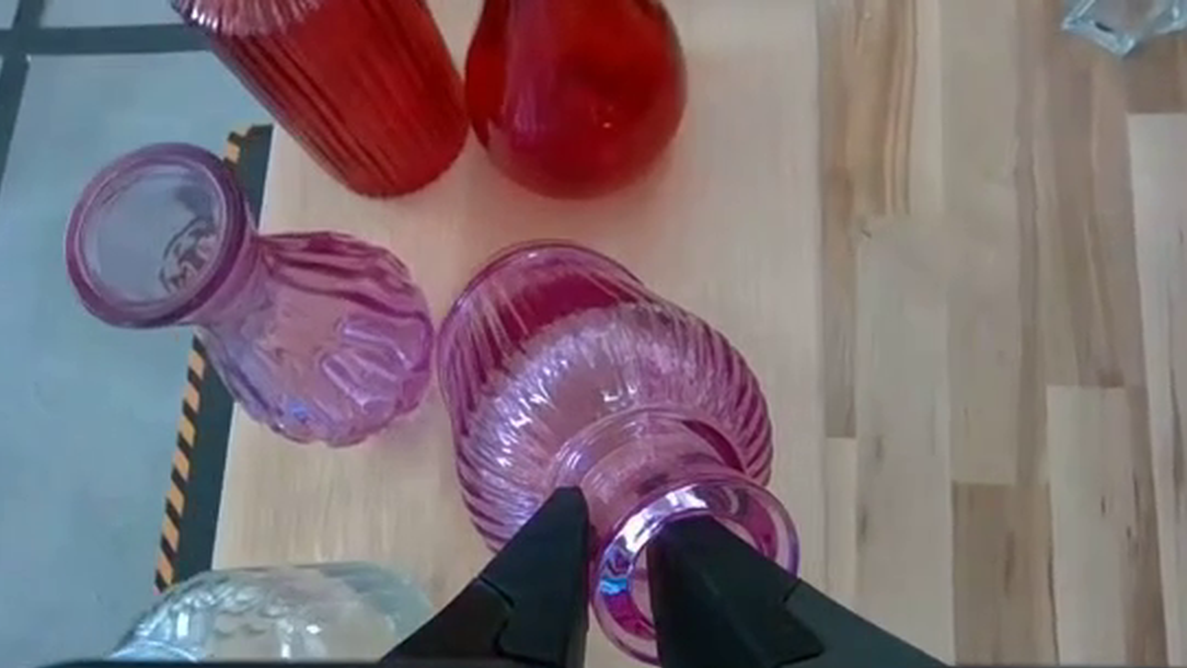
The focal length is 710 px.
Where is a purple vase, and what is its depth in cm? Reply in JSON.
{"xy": [305, 307], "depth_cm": 16.9}
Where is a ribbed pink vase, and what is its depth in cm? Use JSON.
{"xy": [603, 393], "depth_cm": 12.1}
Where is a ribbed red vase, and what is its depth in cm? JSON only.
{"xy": [340, 62], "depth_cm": 18.6}
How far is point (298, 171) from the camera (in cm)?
25.8
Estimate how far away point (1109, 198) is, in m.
0.354
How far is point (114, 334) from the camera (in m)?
1.413
